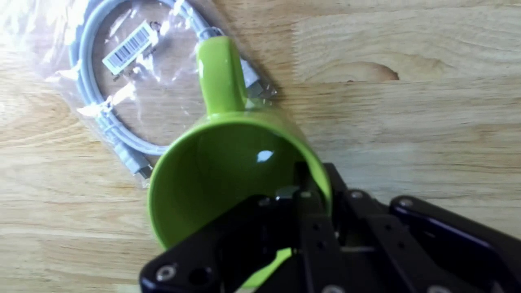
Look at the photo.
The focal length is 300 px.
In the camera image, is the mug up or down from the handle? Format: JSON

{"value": "down"}

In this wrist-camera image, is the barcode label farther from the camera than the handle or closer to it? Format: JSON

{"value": "farther"}

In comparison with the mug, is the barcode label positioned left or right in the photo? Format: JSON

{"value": "left"}

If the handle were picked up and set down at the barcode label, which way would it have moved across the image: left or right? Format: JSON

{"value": "left"}

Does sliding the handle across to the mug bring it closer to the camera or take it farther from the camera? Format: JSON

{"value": "farther"}

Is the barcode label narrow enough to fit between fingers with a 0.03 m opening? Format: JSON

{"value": true}

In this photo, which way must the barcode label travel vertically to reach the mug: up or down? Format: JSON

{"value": "down"}

